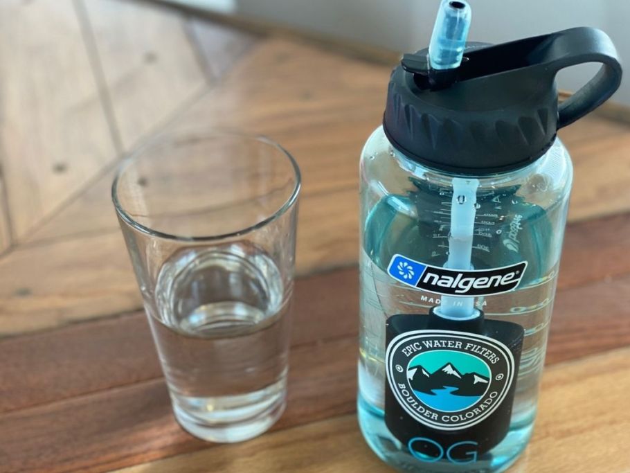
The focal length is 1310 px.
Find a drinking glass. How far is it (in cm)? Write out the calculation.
Pixel: (214, 272)
Edge pixels: (199, 131), (233, 440)
Size in the image = sqrt((233 - 199)^2 + (440 - 131)^2) = 311 px
Actual size ≈ 15.5 cm
Distance from the camera = focal length * actual size / size in the image = 1310 * 15.5 / 311 = 65.3 cm
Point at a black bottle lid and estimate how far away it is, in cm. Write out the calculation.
Pixel: (494, 102)
Edge pixels: (388, 134), (619, 64)
Size in the image = sqrt((619 - 388)^2 + (134 - 64)^2) = 241 px
Actual size ≈ 9.7 cm
Distance from the camera = focal length * actual size / size in the image = 1310 * 9.7 / 241 = 52.7 cm
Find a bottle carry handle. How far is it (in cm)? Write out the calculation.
Pixel: (533, 67)
Edge pixels: (401, 63), (620, 67)
Size in the image = sqrt((620 - 401)^2 + (67 - 63)^2) = 219 px
Actual size ≈ 8.8 cm
Distance from the camera = focal length * actual size / size in the image = 1310 * 8.8 / 219 = 52.6 cm
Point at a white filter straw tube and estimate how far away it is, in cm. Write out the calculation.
Pixel: (462, 245)
Edge pixels: (457, 318), (464, 179)
Size in the image = sqrt((464 - 457)^2 + (318 - 179)^2) = 139 px
Actual size ≈ 6.0 cm
Distance from the camera = focal length * actual size / size in the image = 1310 * 6.0 / 139 = 56.5 cm
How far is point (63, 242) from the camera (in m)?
0.765
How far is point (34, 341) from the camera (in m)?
0.705
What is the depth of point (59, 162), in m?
0.833
